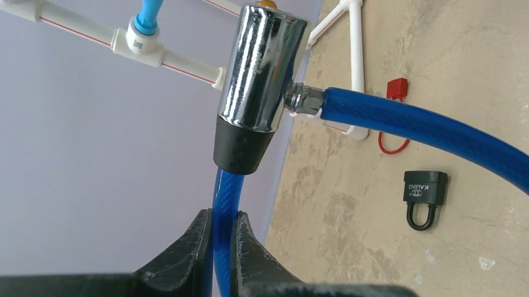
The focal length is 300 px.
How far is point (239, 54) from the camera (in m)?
0.096
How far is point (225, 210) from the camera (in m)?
0.129
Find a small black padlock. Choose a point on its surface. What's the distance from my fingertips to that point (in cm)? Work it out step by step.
Where the fingertips would meet: at (224, 217), depth ≈ 14.8 cm
Small black padlock: at (426, 183), depth ≈ 42.6 cm
Ahead = object depth − fingertip depth = 42.6 − 14.8 = 27.8 cm
Right of the fingertips ≈ 27.6 cm
Down from the fingertips ≈ -0.3 cm
Total distance = √(ahead² + right² + down²) = √(27.8² + 27.6² + (-0.3)²) = 39.2 cm
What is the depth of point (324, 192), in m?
0.658
